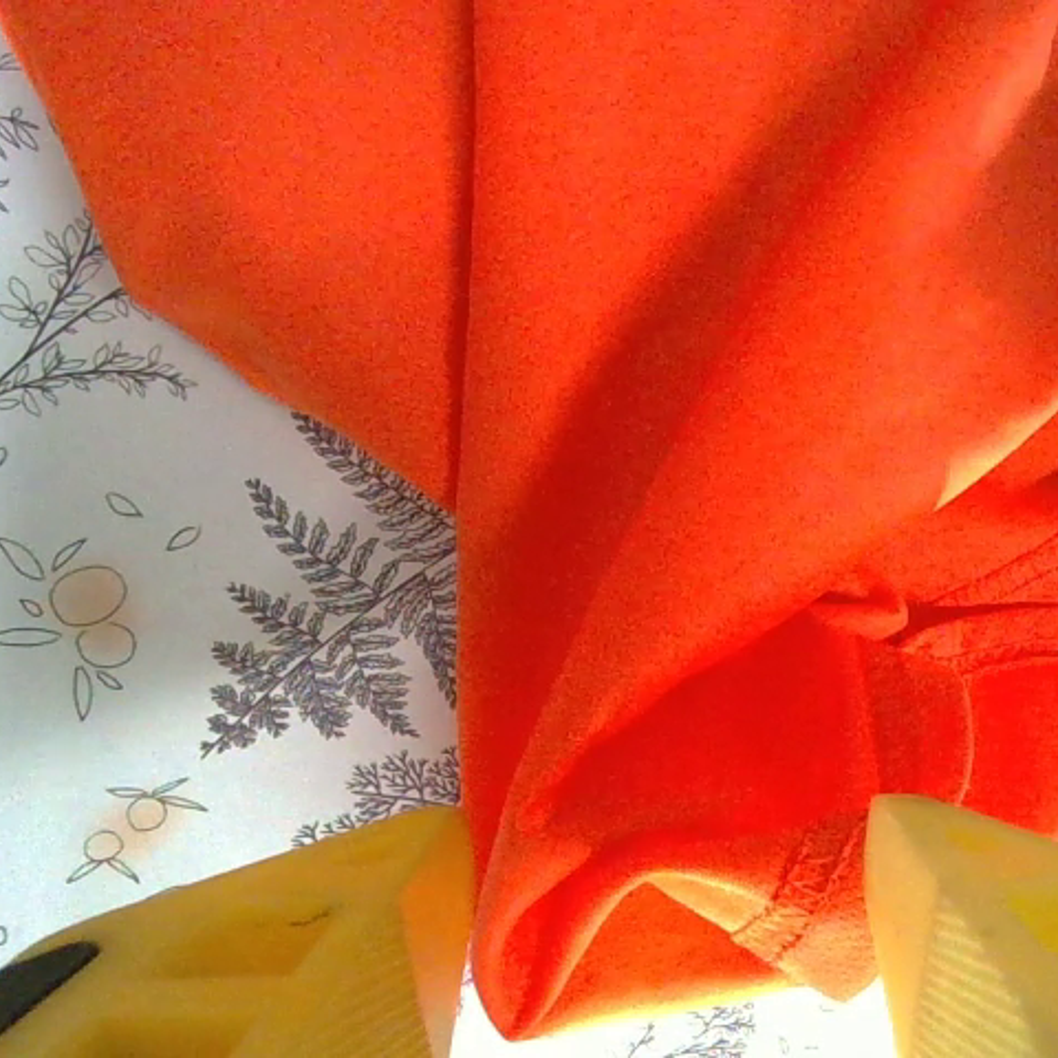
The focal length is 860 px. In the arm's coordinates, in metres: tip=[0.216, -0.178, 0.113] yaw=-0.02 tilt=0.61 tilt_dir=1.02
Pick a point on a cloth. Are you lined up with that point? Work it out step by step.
Cloth: at (781, 329)
Spot straight below the gripper: (572, 763)
Offset right in the picture ~ 0.041 m
Offset up in the picture ~ 0.075 m
Picture right, in the arm's axes = (cos(yaw), sin(yaw)) = (cos(-0.02), sin(-0.02)) = (1.000, -0.020)
Picture up, in the arm's axes = (-sin(yaw), cos(yaw)) = (0.020, 1.000)
Move = offset right * picture right + offset up * picture up = 0.041 * (1.000, -0.020) + 0.075 * (0.020, 1.000) = (0.043, 0.074) m
Target = tip + move = (0.216, -0.178) + (0.043, 0.074) = (0.259, -0.104) m
Length of the move = sqrt(0.043**2 + 0.074**2) = 0.086 m
Lined up (within 0.02 m)? 0.086 >= 0.02, so no
